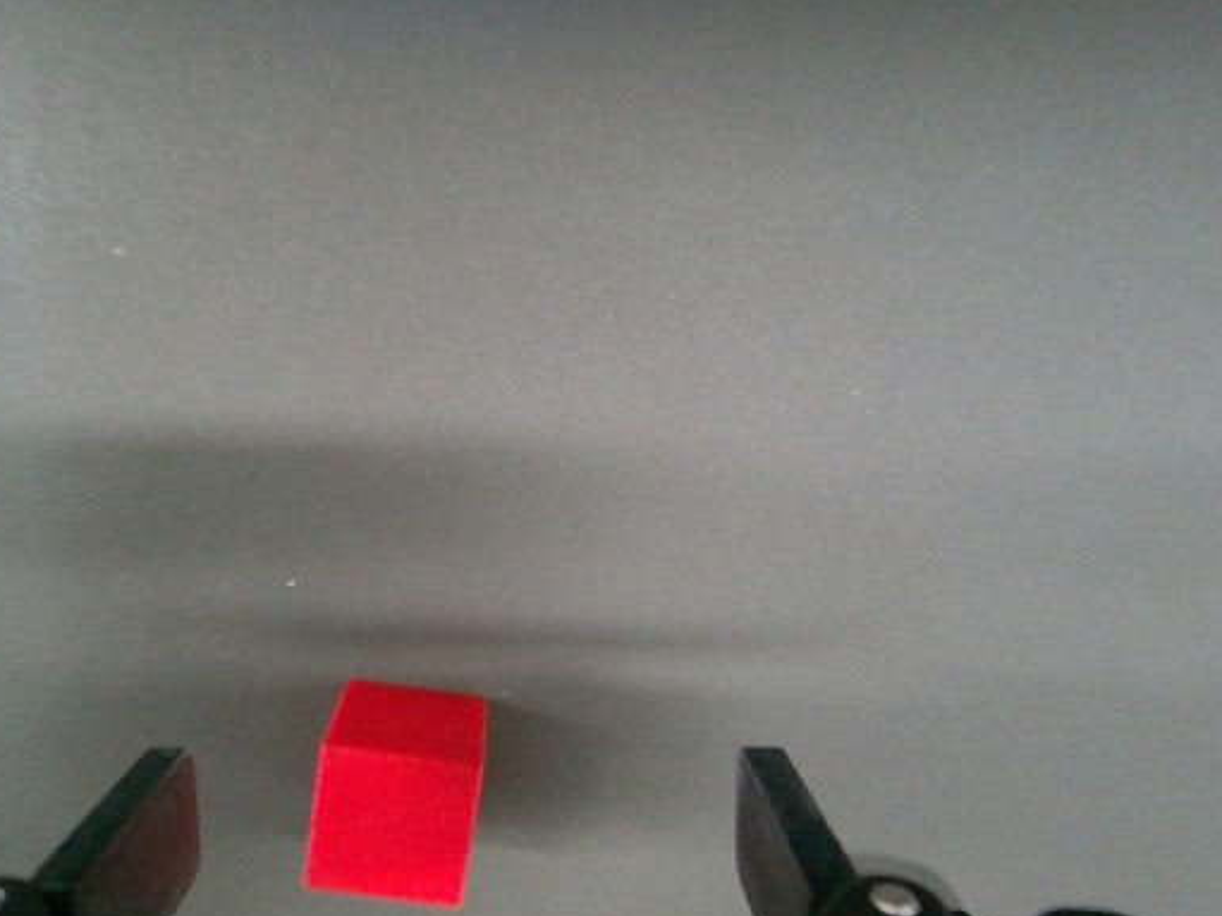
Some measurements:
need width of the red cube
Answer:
3.5 cm
